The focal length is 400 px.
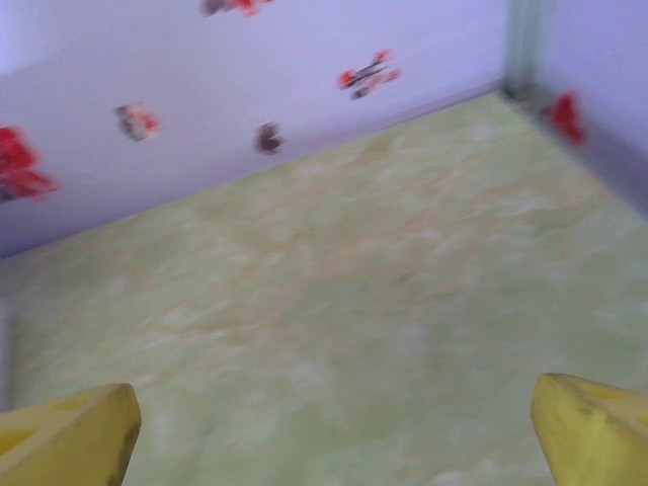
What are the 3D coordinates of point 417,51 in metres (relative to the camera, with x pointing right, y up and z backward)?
(0.103, 0.219, -0.447)

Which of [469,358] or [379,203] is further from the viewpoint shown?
[379,203]

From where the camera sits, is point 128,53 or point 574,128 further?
point 574,128

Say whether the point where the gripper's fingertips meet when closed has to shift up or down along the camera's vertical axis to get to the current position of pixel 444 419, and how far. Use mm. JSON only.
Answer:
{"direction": "down", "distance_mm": 73}

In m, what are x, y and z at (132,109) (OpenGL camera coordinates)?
(-0.211, 0.145, -0.424)

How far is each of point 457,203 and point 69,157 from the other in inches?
16.78

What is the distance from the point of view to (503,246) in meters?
0.319

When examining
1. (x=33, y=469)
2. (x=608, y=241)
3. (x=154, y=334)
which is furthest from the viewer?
(x=154, y=334)

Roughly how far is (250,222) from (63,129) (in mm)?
228

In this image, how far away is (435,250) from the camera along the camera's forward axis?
13.16 inches

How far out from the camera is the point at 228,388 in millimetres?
296

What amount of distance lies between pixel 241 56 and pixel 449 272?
30.5cm

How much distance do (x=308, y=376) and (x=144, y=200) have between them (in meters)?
0.343

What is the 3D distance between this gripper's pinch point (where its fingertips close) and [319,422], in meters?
0.189

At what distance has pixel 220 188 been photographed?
47.7cm

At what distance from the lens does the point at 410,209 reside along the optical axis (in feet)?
1.228

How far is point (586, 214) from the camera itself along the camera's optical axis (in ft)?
1.051

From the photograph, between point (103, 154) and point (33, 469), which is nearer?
point (33, 469)

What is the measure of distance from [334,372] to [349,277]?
3.31 inches

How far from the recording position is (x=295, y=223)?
401mm

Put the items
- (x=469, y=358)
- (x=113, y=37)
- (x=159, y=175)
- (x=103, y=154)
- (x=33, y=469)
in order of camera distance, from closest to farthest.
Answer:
(x=33, y=469) → (x=469, y=358) → (x=113, y=37) → (x=103, y=154) → (x=159, y=175)

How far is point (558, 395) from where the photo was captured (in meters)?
0.084

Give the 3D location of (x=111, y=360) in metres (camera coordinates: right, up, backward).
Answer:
(-0.188, -0.102, -0.341)

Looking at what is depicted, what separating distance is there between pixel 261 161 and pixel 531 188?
1.013ft

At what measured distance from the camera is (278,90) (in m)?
0.444

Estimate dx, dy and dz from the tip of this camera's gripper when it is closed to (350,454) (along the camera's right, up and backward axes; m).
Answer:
(0.013, -0.095, -0.152)

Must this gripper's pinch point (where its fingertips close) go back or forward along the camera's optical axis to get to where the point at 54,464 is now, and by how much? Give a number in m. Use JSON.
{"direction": "back", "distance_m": 0.025}
